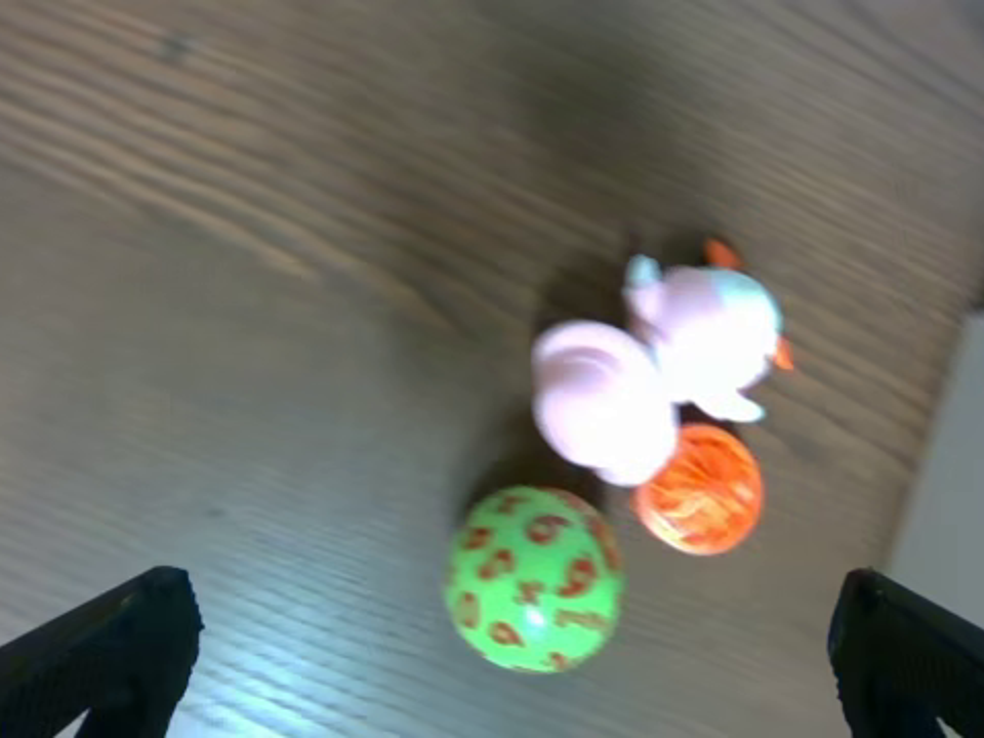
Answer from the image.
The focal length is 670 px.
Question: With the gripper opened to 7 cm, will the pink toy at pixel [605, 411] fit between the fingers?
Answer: Yes

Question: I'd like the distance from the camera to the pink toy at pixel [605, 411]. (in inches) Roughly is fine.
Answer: ~10 in

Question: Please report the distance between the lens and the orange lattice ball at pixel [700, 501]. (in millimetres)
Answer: ~269 mm

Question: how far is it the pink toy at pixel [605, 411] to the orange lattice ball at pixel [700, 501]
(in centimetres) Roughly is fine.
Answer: ~6 cm

